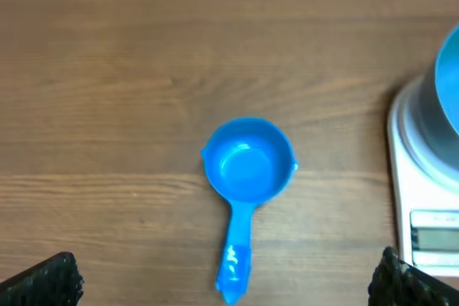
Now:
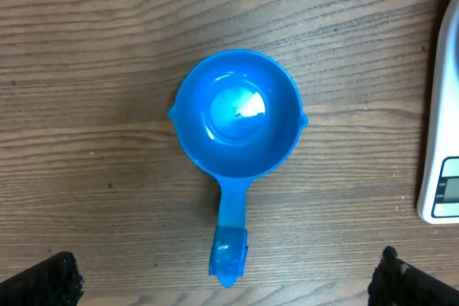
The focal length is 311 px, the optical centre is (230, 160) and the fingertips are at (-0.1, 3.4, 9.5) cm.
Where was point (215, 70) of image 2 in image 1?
[234, 132]
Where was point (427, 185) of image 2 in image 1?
[402, 234]
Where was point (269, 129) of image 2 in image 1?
[271, 172]
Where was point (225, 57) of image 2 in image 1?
[242, 122]
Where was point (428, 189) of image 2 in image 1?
[404, 238]
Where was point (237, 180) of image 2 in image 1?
[245, 204]
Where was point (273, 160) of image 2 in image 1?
[273, 190]
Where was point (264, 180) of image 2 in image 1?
[266, 226]
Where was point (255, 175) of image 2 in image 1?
[259, 201]
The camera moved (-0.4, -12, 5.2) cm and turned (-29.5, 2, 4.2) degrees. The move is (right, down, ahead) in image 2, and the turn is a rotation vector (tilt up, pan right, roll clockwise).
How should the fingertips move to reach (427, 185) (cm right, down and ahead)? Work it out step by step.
Match in image 1: (402, 234)
Lens distortion: small
With the camera's turn undone = (402, 234) rotated by (29.5, -2, -4.2) degrees = (391, 58)
Disparity in y = 58 - 185 = -127 px
Pixels from centre = 58 - 160 = -102 px
Depth = (focal length · move down - pixels from centre · move ahead) / disparity = (311 · (-12) - (-102) · 5.2) / (-127) = (-3732 - (-530.4)) / (-127) = -3201.6 / (-127) = 25.2 cm
Right of the camera ≈ 16.2 cm
Down from the camera ≈ 2.0 cm
Offset = (right, down, depth) - fingertips = (16.2, 2.0, 25.2) - (-0.1, 3.4, 9.5) = (16.3, -1.4, 15.7) cm
Between the fingers? no
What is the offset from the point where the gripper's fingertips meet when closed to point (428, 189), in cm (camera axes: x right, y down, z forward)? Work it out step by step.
Match in image 1: (404, 238)
Lens distortion: small
With the camera's turn undone = (404, 238) rotated by (29.5, -2, -4.2) degrees = (392, 62)
Disparity in y = 62 - 189 = -127 px
Pixels from centre = 62 - 160 = -98 px
Depth = (focal length · move down - pixels from centre · move ahead) / disparity = (311 · (-12) - (-98) · 5.2) / (-127) = (-3732 - (-509.6)) / (-127) = -3222.4 / (-127) = 25.4 cm
Right of the camera ≈ 16.4 cm
Down from the camera ≈ 2.4 cm
Offset = (right, down, depth) - fingertips = (16.4, 2.4, 25.4) - (-0.1, 3.4, 9.5) = (16.5, -1.0, 15.9) cm
Between the fingers? no
